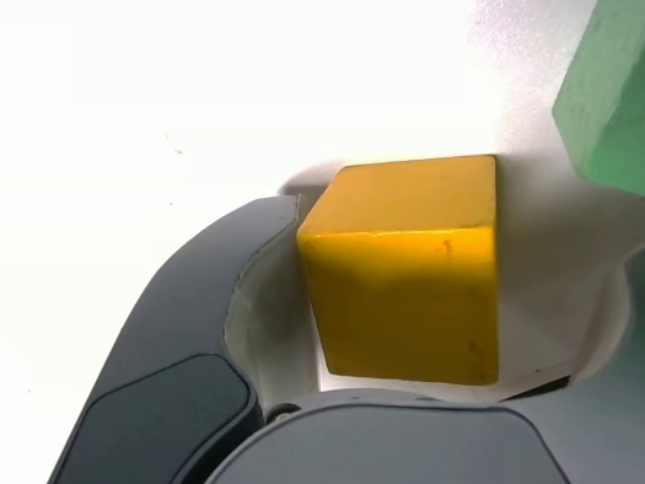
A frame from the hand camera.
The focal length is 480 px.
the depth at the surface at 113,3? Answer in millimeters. roughly 129 millimeters
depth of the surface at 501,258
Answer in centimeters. roughly 13.6 centimeters
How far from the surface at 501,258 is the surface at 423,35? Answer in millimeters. roughly 64 millimeters
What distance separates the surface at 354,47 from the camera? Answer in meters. roughly 0.118 meters
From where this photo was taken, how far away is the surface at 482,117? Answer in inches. roughly 4.7 inches
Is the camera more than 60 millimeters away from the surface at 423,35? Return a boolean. true
